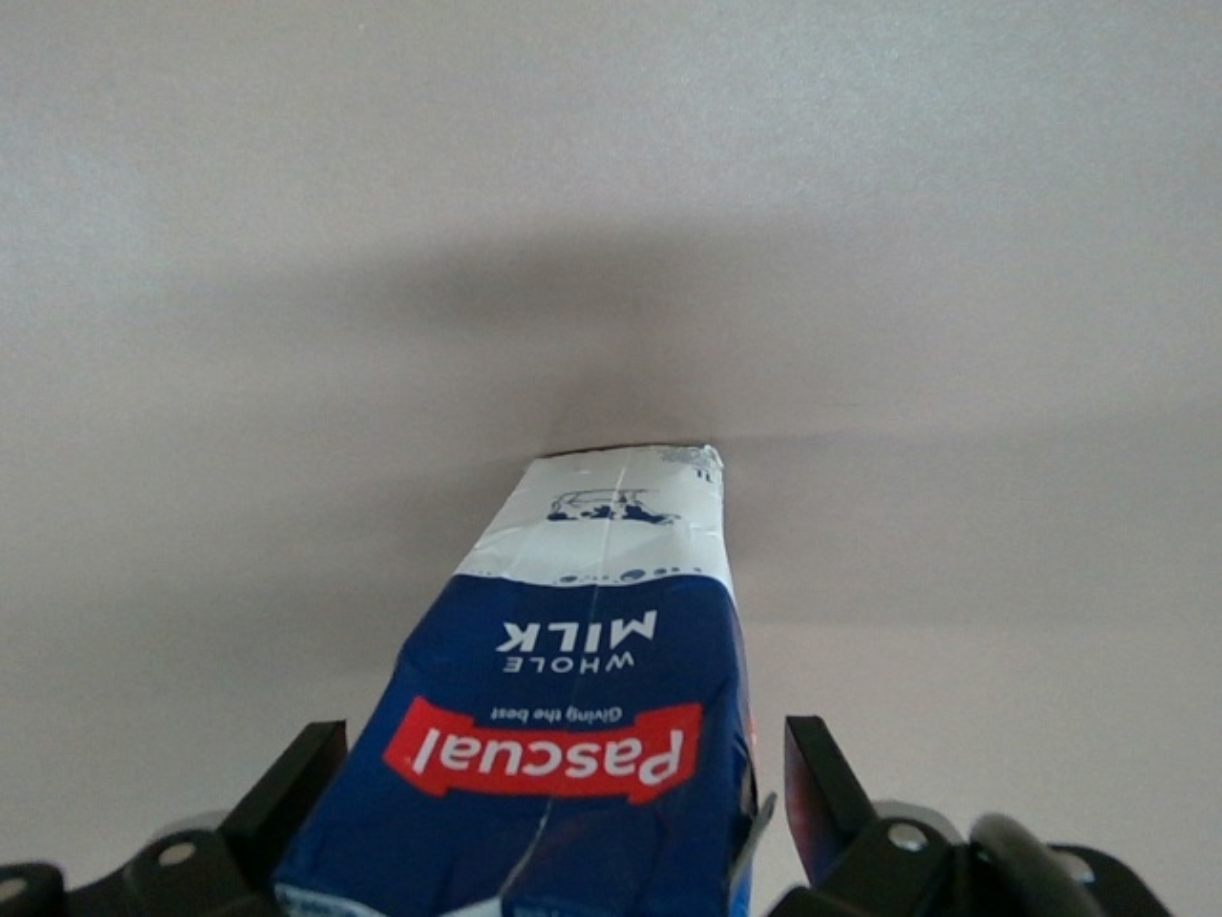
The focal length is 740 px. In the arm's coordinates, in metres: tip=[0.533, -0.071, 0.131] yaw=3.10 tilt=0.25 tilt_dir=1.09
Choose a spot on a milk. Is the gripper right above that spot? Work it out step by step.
Milk: at (573, 652)
Spot straight below the gripper: (622, 496)
Offset right in the image: about 0.001 m
Offset up in the image: about 0.020 m (as if seen from straight overhead; perspective puts the point's pixel below the landing spot)
Image right, in the arm's axes = (cos(yaw), sin(yaw)) = (cos(3.10), sin(3.10)) = (-0.999, 0.042)
Image up, in the arm's axes = (-sin(yaw), cos(yaw)) = (-0.042, -0.999)
Move = offset right * image right + offset up * image up = 0.001 * (-0.999, 0.042) + 0.020 * (-0.042, -0.999) = (-0.002, -0.020) m
Goal = tip + move = (0.533, -0.071) + (-0.002, -0.020) = (0.531, -0.091) m
Distance to move = sqrt((-0.002)^2 + (-0.020)^2) = 0.02010 m
Lined up (within 0.02 m)? 0.02010 >= 0.02, so no
